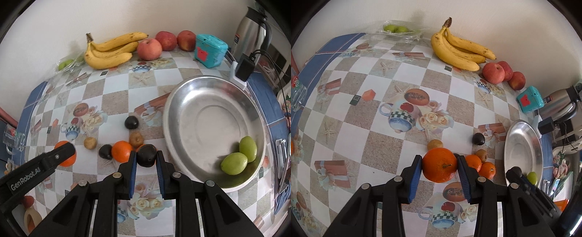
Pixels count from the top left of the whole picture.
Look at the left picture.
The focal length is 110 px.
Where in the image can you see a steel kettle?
[252, 31]

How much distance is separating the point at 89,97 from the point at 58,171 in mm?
208

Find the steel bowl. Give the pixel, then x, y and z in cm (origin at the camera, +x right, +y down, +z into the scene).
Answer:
(214,102), at (15.7, -5.2, 21.2)

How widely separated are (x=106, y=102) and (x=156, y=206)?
0.237 m

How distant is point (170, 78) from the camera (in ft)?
0.823

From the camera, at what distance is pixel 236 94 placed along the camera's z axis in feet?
0.622

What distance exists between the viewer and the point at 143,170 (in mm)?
179

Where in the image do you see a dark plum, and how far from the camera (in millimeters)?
(146,155), 112 millimeters

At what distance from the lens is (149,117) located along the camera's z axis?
8.53 inches

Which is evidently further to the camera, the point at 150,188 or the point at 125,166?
the point at 150,188

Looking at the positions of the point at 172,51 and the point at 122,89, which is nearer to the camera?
the point at 122,89

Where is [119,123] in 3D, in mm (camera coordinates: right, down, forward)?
(-52, -5, 221)

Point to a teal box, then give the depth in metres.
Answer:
(210, 50), 0.205 metres

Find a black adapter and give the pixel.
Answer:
[244, 68]

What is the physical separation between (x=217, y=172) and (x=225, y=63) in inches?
13.70

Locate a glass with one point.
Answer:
(12,138)

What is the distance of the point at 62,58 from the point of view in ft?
1.117

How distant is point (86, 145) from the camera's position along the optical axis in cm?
19.1

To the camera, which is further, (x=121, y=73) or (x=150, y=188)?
(x=121, y=73)

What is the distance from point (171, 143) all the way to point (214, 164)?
0.313 feet

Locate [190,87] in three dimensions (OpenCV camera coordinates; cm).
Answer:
(9.4, -7.8, 20.9)

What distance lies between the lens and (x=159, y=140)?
0.197m

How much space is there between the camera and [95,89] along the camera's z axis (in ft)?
0.889
